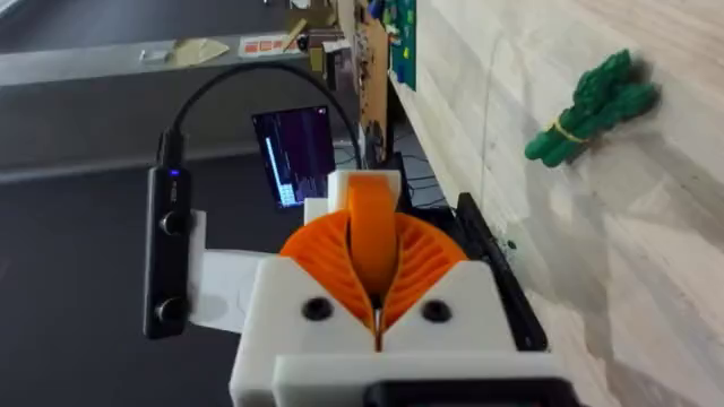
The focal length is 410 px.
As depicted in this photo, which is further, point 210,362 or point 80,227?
point 80,227

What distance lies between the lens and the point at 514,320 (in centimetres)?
39.4

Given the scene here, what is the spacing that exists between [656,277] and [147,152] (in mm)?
4014

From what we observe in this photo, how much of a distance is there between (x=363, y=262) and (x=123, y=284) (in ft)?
9.373

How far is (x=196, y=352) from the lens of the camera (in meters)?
2.222

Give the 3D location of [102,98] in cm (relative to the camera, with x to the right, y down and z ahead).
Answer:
(-209.8, -78.5, 327.5)

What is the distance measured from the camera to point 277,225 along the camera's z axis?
3.180 meters

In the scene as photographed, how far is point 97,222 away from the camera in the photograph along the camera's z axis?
295.8cm

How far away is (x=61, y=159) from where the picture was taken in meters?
3.468

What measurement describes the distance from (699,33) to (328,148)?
2.055 meters

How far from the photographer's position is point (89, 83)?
318.4 centimetres

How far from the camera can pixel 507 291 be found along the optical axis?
399 mm

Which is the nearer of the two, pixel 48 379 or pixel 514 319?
pixel 514 319

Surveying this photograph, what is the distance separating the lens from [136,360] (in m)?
2.172

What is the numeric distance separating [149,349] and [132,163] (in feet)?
6.400

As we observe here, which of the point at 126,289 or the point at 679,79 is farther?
the point at 126,289

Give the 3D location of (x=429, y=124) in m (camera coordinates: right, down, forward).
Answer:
(0.094, -0.110, 0.626)

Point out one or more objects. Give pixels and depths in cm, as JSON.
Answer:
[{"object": "vegetable", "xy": [588, 107], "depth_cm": 23.0}]
